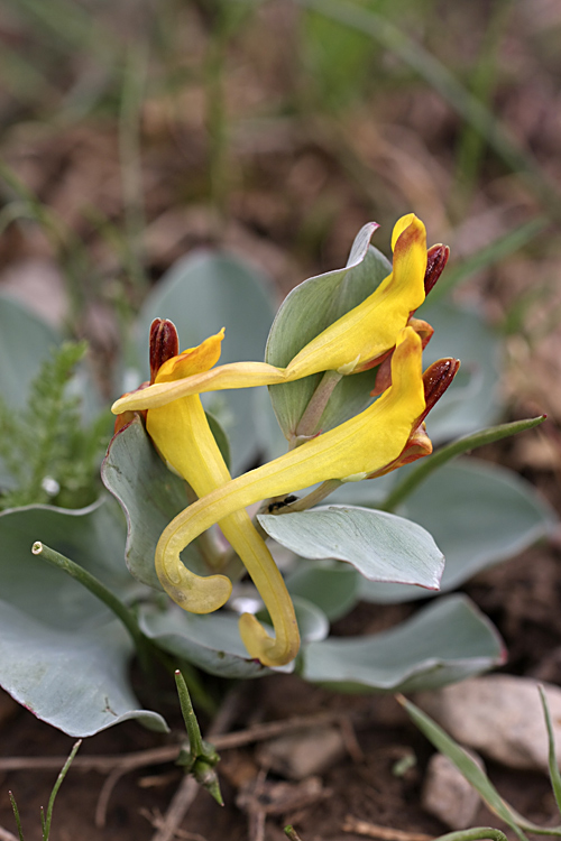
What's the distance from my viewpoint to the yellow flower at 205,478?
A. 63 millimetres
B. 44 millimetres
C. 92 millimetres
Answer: C
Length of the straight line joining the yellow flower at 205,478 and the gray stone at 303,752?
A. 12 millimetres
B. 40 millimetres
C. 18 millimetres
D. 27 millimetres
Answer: B
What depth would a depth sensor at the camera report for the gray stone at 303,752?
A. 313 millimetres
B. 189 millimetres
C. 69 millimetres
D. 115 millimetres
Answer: D
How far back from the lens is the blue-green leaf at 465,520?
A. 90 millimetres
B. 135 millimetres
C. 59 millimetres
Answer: B
